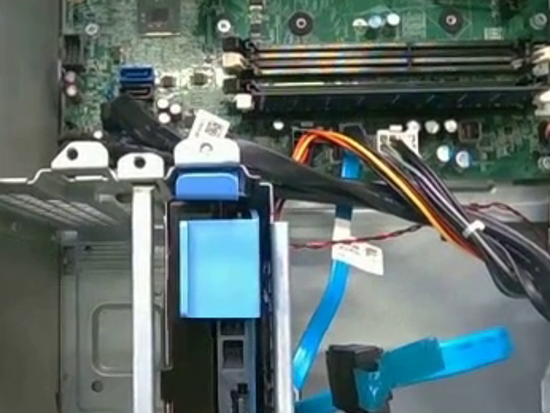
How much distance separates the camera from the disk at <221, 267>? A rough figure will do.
0.17 meters

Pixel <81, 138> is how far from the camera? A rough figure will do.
0.28 meters

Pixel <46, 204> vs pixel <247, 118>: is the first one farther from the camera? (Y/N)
N

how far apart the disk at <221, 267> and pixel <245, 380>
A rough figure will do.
0.03 meters

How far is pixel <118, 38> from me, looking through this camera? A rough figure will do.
0.32 meters

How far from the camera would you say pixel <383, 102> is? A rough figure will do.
0.30 meters

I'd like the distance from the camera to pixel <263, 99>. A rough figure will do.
0.29 meters

